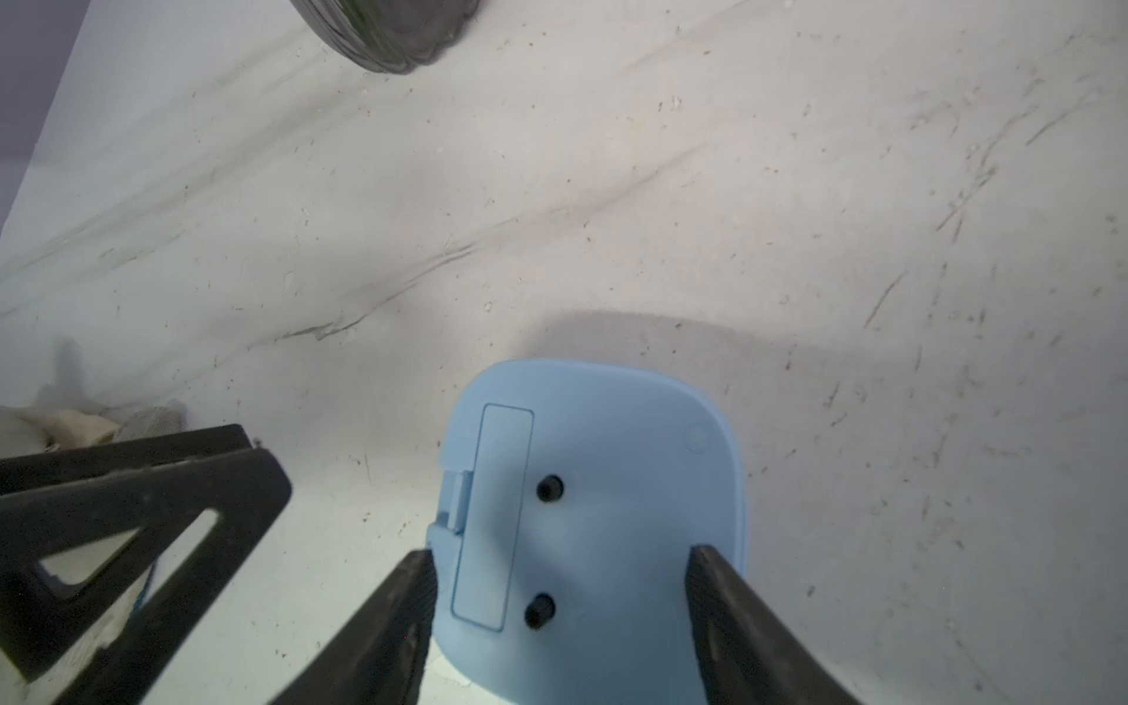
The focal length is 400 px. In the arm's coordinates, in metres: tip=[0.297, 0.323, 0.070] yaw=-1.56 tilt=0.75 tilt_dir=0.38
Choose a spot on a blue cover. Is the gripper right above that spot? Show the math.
Blue cover: at (617, 429)
Spot straight below the gripper: (575, 554)
Gap right in the image ≈ 0.012 m
Gap up in the image ≈ 0.032 m
Image right, in the arm's axes = (cos(yaw), sin(yaw)) = (cos(-1.56), sin(-1.56)) = (0.011, -1.000)
Image up, in the arm's axes = (-sin(yaw), cos(yaw)) = (1.000, 0.011)
Move = gap right * image right + gap up * image up = 0.012 * (0.011, -1.000) + 0.032 * (1.000, 0.011) = (0.032, -0.012) m
Target = tip + move = (0.297, 0.323) + (0.032, -0.012) = (0.329, 0.311) m
Length of the move = sqrt(0.032^2 + (-0.012)^2) = 0.034 m
Lined up (within 0.02 m)? 0.034 >= 0.02, so no
